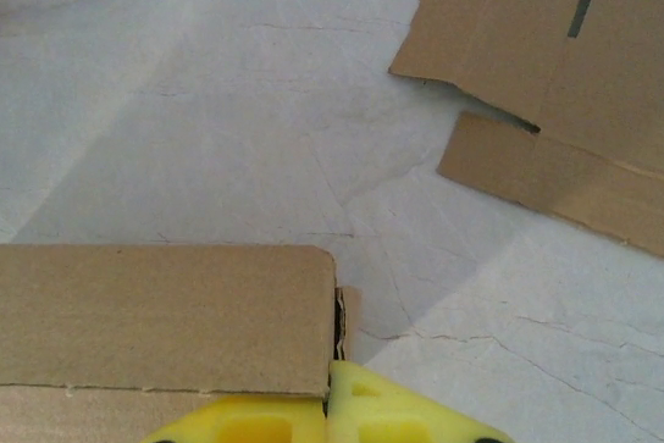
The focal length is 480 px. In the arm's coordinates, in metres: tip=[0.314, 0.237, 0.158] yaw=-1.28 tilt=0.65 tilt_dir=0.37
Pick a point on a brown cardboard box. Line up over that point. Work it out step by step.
Brown cardboard box: at (570, 21)
Going straight down, the gripper lands at: (340, 337)
Gap right in the picture ~ 0.118 m
Gap up in the picture ~ 0.153 m
Picture right, in the arm's axes = (cos(yaw), sin(yaw)) = (cos(-1.28), sin(-1.28)) = (0.287, -0.958)
Picture up, in the arm's axes = (-sin(yaw), cos(yaw)) = (0.958, 0.287)
Move = gap right * picture right + gap up * picture up = 0.118 * (0.287, -0.958) + 0.153 * (0.958, 0.287) = (0.180, -0.069) m
Target = tip + move = (0.314, 0.237) + (0.180, -0.069) = (0.494, 0.168) m
Distance to move = sqrt(0.180**2 + (-0.069)**2) = 0.193 m
Lined up before the move (within 0.02 m)? 0.193 >= 0.02, so no
